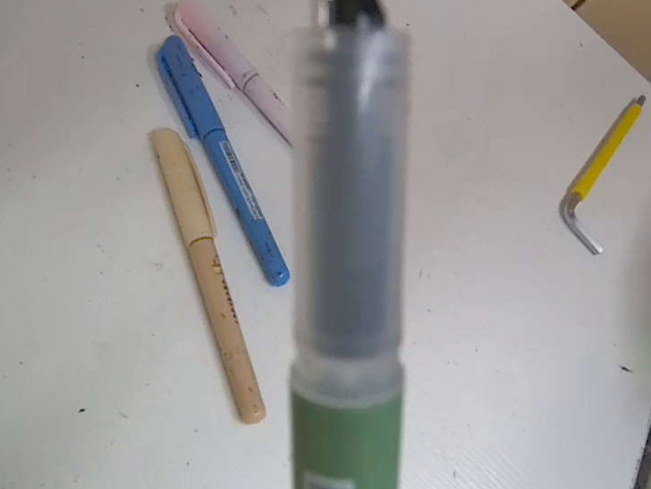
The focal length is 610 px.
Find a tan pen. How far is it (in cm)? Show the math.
Location: (178, 167)
Endpoints: (166, 129), (256, 421)
Size in pixels = sqrt((256 - 166)^2 + (421 - 129)^2) = 306 px
True size ≈ 13.9 cm
Distance = focal length * true size / size in pixels = 610 * 13.9 / 306 = 27.7 cm
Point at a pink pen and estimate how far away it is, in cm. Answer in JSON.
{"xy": [191, 21], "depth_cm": 33.4}
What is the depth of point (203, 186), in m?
0.30
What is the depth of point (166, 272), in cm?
27.1
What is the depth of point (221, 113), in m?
0.32
